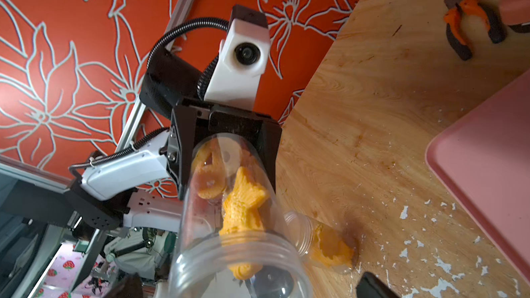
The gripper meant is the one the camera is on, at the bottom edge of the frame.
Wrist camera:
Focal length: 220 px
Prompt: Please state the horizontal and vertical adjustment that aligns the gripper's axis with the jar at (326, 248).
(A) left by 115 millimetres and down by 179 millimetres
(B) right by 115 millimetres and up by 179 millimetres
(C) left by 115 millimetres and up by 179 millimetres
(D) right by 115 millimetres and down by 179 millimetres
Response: D

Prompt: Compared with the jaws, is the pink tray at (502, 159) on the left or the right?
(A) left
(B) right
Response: B

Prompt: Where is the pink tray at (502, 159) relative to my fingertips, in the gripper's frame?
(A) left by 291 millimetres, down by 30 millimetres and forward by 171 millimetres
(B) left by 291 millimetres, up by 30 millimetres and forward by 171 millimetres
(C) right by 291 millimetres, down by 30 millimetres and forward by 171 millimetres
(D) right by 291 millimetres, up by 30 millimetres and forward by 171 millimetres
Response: C

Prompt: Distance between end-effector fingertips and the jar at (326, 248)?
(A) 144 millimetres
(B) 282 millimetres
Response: B

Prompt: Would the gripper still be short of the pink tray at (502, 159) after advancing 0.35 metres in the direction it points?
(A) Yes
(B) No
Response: B

